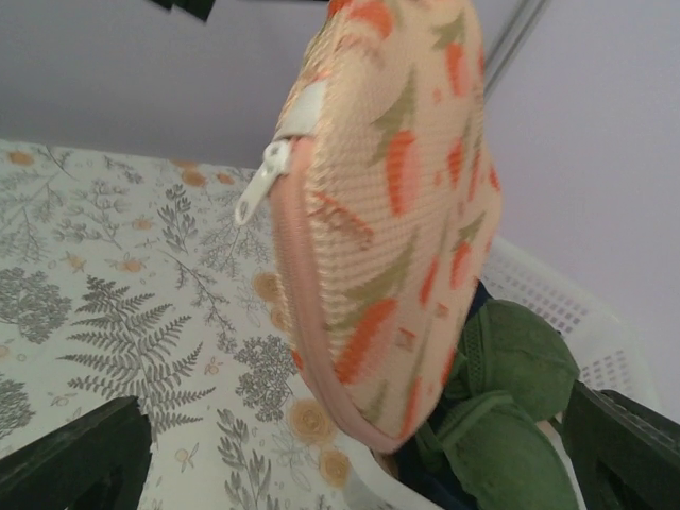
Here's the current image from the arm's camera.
Q: depth check: the point at x=165, y=480 vs the point at x=48, y=473, which is farther
A) the point at x=165, y=480 B) the point at x=48, y=473
A: A
Q: What depth would a depth sensor at the camera report for the point at x=666, y=137?
A) 266 mm B) 494 mm
A: B
Q: How far is the point at x=34, y=207 located from the point at x=199, y=177?
A) 174 mm B) 254 mm C) 119 mm
A: A
